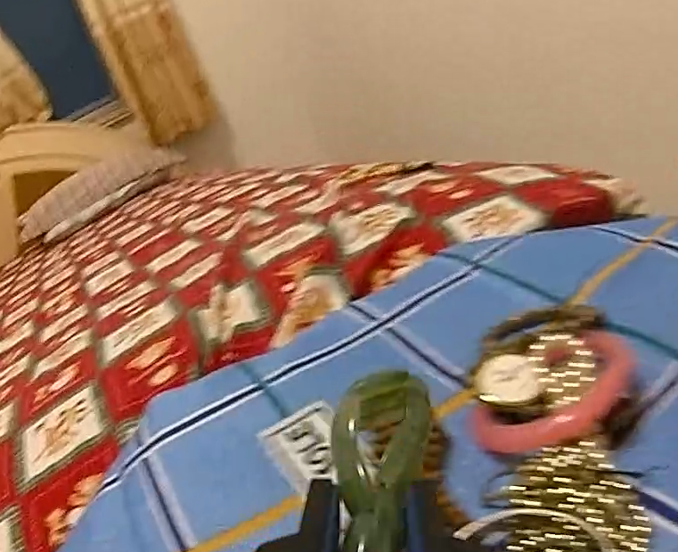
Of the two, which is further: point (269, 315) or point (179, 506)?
point (269, 315)

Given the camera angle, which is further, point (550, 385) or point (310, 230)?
point (310, 230)

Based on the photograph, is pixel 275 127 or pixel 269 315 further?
pixel 275 127

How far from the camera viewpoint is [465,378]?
0.866ft

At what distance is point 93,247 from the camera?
1.20 meters

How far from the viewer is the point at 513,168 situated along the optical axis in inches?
23.57

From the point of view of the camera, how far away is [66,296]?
0.84m

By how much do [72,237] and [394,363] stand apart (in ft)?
5.15

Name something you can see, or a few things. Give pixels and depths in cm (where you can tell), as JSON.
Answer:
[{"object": "red patterned cover", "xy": [201, 304], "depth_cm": 47.6}, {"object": "green jade bangle", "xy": [375, 464]}, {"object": "watch", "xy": [505, 374], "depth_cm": 23.5}]

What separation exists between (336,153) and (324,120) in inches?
6.22

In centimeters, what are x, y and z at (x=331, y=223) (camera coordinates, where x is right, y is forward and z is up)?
(-0.7, 50.3, 4.9)

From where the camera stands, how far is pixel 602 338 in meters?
0.22

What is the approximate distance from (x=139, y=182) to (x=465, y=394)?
171.5 centimetres

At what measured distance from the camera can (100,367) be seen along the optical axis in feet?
1.47

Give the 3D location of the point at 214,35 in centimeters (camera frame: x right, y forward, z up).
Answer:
(-53.9, 217.1, 105.5)

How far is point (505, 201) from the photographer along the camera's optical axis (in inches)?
19.23

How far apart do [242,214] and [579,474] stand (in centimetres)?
70.0

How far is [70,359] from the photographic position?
498 millimetres
